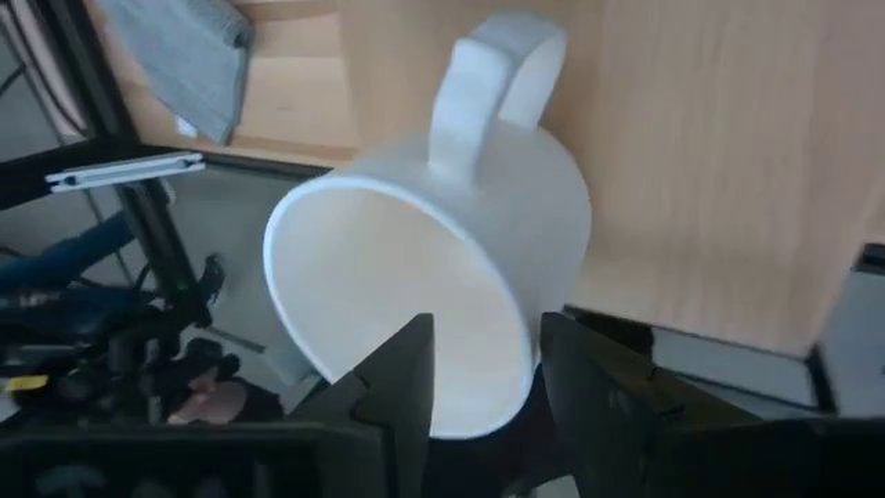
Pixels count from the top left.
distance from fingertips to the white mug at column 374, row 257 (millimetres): 74
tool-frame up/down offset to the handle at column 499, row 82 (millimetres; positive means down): -56
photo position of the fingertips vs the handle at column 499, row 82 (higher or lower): lower
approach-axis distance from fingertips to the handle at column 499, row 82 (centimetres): 2.1
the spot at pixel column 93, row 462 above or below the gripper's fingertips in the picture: below
